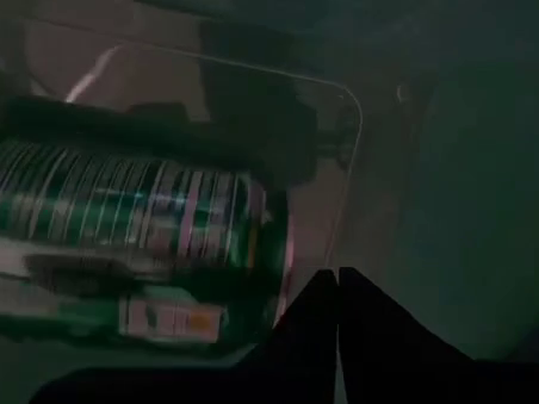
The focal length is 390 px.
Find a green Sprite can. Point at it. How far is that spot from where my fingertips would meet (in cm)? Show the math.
Where the fingertips would meet: at (323, 282), depth ~ 10.9 cm
Green Sprite can: at (75, 242), depth ~ 11.5 cm
Ahead = object depth - fingertip depth = 11.5 - 10.9 = 0.6 cm
Right of the fingertips ~ -7.2 cm
Down from the fingertips ~ -1.1 cm
Straight-line distance = sqrt(ahead**2 + right**2 + down**2) = sqrt(0.6**2 + (-7.2)**2 + (-1.1)**2) = 7.3 cm
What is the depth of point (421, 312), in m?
0.187
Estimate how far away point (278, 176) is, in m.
0.157
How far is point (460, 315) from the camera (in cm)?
18.9
